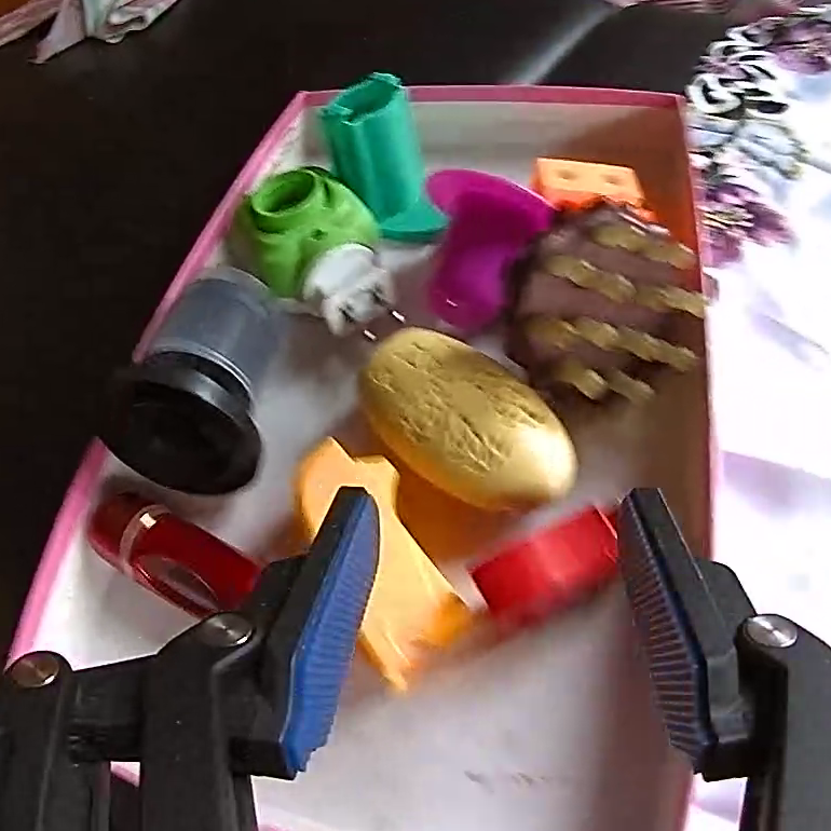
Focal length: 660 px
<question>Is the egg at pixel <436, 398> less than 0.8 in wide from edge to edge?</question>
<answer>no</answer>
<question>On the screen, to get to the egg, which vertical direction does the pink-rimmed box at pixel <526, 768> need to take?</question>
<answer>up</answer>
